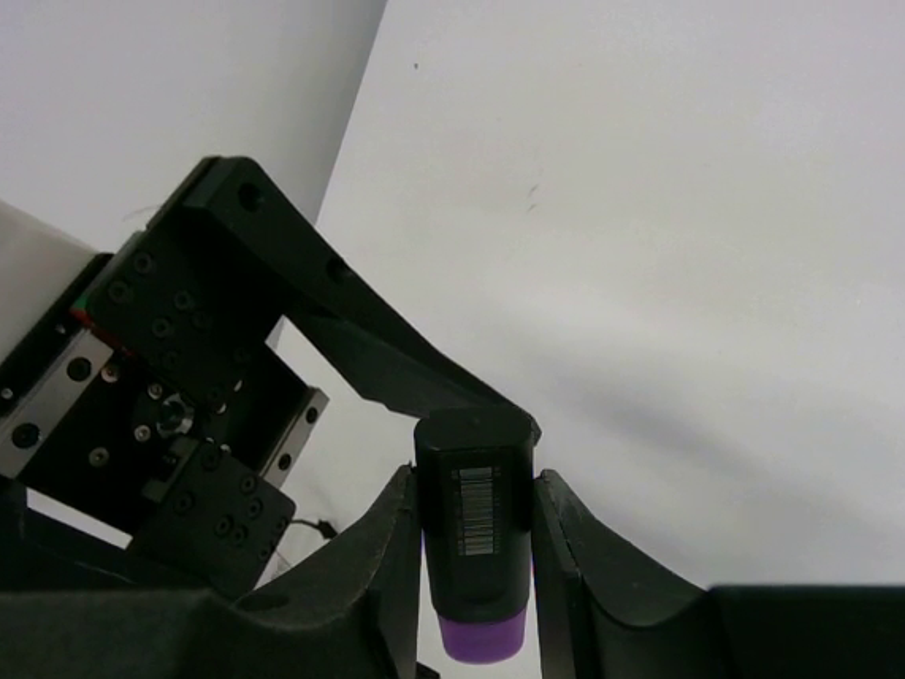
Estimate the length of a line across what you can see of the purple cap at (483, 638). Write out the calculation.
Physical size ≈ 2.0 cm
Endpoints: (444, 641), (523, 635)
Size in the image = √((523 - 444)² + (641 - 635)²) = 79 px
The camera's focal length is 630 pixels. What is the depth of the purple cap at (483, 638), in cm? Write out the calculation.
Distance = focal length · physical size / size in the image = 630 · 2.0 / 79 = 15.9 cm
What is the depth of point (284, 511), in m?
0.214
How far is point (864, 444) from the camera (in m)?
0.378
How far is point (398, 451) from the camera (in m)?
0.646
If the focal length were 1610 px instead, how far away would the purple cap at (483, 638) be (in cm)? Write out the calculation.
Distance = focal length · physical size / size in the image = 1610 · 2.0 / 79 = 40.8 cm
